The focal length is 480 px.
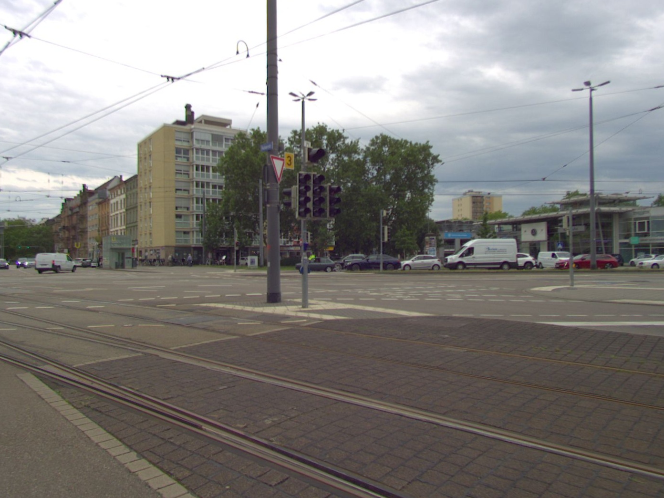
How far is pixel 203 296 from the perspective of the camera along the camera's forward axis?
15.5 m

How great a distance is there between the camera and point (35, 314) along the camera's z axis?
11246 mm

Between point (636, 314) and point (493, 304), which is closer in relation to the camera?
point (636, 314)

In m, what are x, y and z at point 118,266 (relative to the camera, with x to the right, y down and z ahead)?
(-28.63, 2.27, 61.91)

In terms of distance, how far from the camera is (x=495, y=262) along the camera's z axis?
3996 centimetres

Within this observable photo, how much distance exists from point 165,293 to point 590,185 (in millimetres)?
34242

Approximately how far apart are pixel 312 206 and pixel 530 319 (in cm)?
568

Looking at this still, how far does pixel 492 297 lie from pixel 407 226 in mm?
53063

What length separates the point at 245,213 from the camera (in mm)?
68067

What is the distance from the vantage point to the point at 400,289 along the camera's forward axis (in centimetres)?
1972

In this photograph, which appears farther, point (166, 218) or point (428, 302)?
point (166, 218)

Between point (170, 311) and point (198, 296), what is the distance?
140 inches

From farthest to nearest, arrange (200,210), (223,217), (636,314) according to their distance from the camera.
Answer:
(200,210)
(223,217)
(636,314)

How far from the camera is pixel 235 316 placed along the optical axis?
10.9m

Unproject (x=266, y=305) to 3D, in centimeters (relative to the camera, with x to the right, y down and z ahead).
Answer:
(-178, 146, 1273)

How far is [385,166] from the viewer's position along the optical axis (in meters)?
68.0

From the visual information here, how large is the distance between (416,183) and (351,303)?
57.1 metres

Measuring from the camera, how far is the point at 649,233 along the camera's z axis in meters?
64.2

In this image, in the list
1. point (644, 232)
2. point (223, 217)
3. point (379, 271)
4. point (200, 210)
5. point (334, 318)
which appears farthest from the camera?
point (200, 210)

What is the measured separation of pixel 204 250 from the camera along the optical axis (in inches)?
2599

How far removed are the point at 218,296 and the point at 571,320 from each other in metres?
10.2

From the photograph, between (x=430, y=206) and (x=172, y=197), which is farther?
(x=172, y=197)

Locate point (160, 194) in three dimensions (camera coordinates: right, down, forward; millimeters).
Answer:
(-28574, -8831, 77336)
